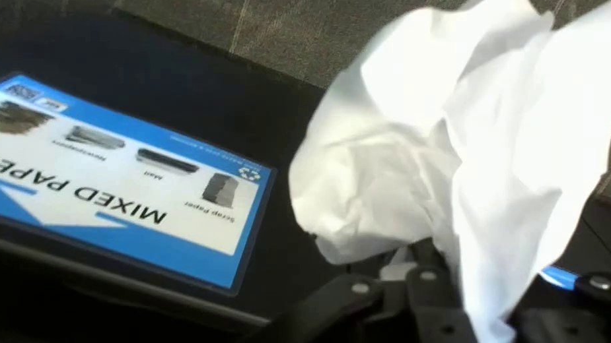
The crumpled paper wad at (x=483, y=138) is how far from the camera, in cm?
approx. 12.1 centimeters
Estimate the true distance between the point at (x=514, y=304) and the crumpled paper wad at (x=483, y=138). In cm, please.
approx. 4.2 centimeters
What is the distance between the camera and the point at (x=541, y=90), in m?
approx. 0.116 meters
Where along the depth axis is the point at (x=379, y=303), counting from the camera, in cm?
approx. 11.9 centimeters
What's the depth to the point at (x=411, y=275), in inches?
approx. 4.9 inches
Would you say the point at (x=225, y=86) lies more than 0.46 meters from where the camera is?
yes
